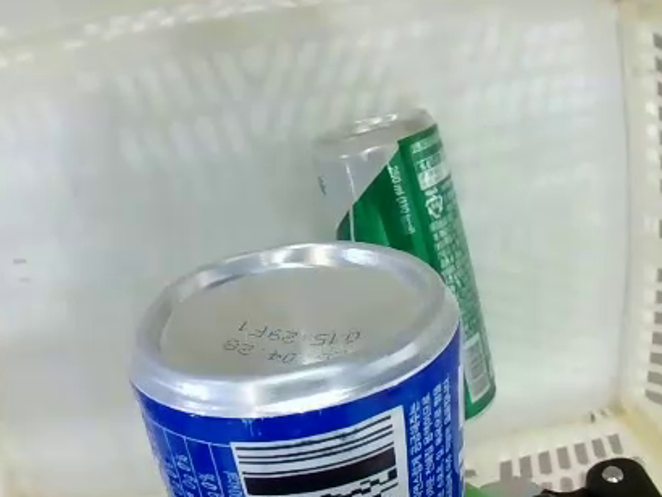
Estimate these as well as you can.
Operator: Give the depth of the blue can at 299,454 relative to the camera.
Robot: The blue can at 299,454 sits about 8.0 centimeters away.
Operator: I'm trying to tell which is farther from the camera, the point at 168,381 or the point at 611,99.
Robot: The point at 611,99 is the more distant one.
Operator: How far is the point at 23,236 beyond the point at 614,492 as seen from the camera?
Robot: by 13.7 centimeters
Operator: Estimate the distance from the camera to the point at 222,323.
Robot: The point at 222,323 sits about 9.4 centimeters away.
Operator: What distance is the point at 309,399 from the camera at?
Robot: Its depth is about 7.9 centimeters.
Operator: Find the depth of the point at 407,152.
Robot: I'd say 23.9 centimeters.
